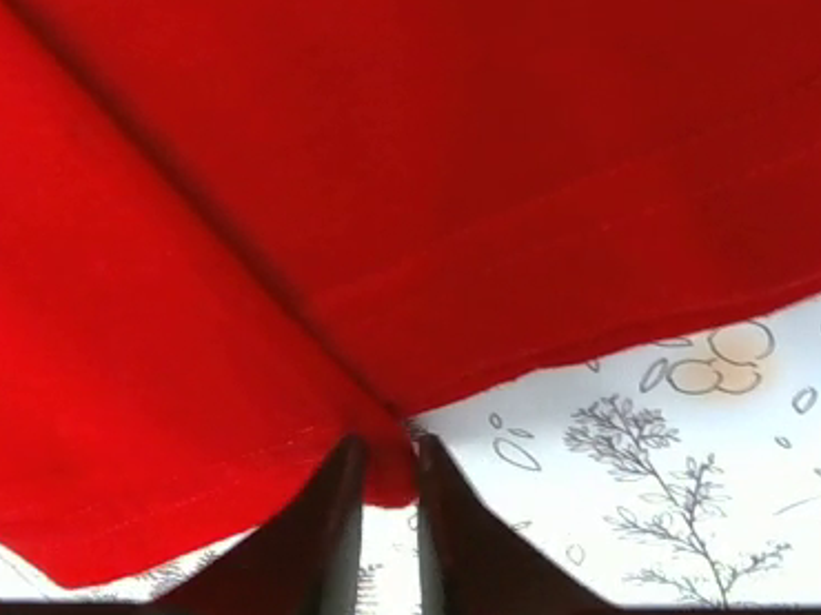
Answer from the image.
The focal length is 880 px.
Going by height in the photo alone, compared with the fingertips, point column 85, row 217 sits higher.
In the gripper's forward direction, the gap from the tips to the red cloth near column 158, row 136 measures 8 millimetres.
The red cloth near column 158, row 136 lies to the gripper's left.
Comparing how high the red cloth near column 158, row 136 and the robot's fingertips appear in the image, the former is higher.
